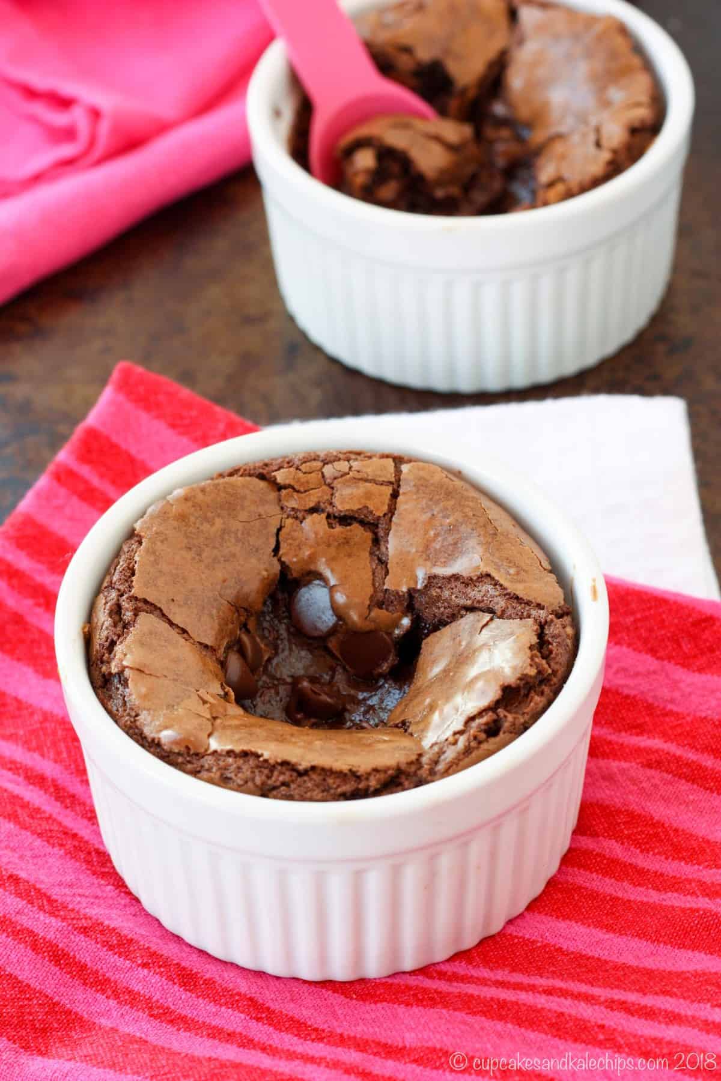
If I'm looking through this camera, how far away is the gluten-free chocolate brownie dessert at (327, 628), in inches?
It's roughly 14.7 in from the lens.
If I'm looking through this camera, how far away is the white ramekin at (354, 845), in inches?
It's roughly 13.0 in from the lens.
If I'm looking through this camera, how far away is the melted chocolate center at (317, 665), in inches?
It's roughly 14.8 in from the lens.
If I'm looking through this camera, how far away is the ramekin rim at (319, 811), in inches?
It's roughly 12.9 in from the lens.
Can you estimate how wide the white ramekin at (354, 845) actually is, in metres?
Best guess: 0.090 m.
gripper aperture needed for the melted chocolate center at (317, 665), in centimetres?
3.1 cm or so.
